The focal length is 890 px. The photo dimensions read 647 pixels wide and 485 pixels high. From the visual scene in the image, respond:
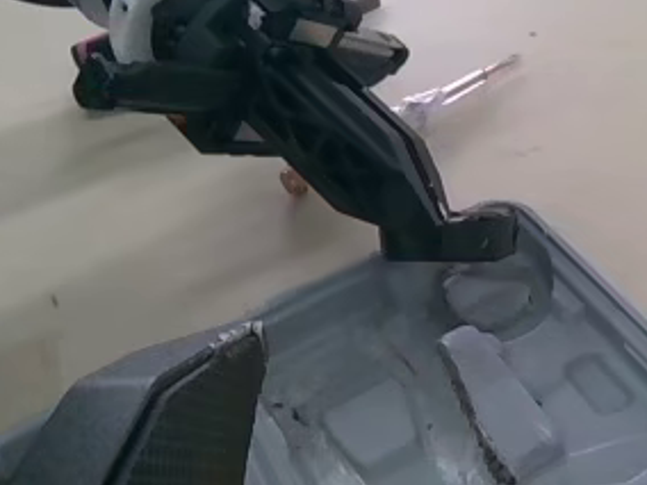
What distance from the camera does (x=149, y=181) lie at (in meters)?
0.401

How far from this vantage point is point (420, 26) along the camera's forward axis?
1.465ft

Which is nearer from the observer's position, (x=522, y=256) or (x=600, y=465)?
(x=600, y=465)

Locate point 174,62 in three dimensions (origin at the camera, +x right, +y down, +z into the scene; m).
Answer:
(-0.044, -0.055, 0.285)

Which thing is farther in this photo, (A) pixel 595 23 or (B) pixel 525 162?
(A) pixel 595 23

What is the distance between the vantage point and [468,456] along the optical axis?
0.260m

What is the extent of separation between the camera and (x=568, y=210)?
13.06 inches

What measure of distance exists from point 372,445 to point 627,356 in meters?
0.083

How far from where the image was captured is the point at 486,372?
0.274 meters

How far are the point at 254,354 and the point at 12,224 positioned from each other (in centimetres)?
32.2

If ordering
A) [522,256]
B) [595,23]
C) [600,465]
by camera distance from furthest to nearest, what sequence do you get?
[595,23] > [522,256] > [600,465]

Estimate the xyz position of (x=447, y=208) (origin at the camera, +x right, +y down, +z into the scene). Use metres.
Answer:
(0.040, -0.011, 0.281)

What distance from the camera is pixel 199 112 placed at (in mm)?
285

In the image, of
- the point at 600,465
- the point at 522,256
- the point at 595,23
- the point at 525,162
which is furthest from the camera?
the point at 595,23

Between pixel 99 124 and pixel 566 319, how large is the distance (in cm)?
25.1

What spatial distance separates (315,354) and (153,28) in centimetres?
11.4

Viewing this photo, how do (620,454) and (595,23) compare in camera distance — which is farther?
(595,23)

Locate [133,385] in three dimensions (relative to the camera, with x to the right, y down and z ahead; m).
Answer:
(-0.016, 0.012, 0.079)

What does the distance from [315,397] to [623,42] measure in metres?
0.232

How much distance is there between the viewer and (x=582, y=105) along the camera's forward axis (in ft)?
1.233

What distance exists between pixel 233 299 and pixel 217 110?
7.9 centimetres

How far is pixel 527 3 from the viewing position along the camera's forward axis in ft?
1.459

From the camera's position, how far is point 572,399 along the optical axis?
0.264 meters
